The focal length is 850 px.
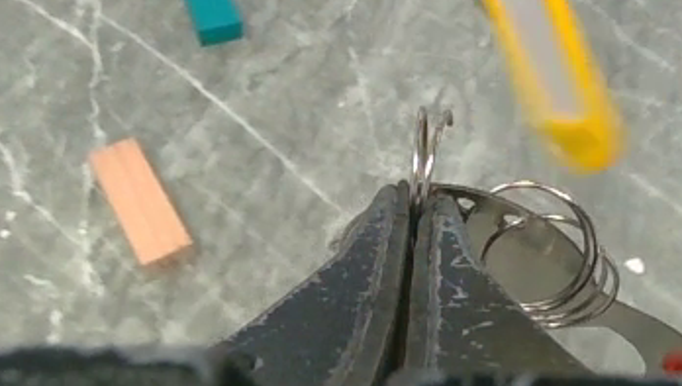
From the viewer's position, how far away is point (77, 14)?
1.720ft

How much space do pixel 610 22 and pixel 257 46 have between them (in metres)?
0.22

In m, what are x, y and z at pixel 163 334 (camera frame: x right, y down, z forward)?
(-0.077, 0.061, 0.397)

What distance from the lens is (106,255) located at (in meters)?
0.42

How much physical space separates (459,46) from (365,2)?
69mm

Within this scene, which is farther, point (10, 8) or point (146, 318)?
point (10, 8)

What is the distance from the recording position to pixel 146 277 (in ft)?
1.36

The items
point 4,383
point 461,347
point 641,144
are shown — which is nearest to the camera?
point 4,383

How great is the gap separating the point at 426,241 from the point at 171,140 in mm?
364

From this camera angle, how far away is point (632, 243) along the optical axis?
0.42 meters

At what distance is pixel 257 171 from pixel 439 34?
148 mm

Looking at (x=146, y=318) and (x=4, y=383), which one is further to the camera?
(x=146, y=318)

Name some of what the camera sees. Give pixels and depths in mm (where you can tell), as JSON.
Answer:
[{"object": "yellow-tagged key", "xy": [545, 49]}, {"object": "keyring", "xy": [549, 241]}, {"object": "salmon block", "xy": [142, 202], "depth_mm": 423}]

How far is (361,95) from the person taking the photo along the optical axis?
484 mm

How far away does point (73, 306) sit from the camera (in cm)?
40.6

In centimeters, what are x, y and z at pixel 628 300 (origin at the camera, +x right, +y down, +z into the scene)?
(13.9, 5.2, 40.2)

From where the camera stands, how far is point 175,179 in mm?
449

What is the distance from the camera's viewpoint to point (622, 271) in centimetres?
41.3
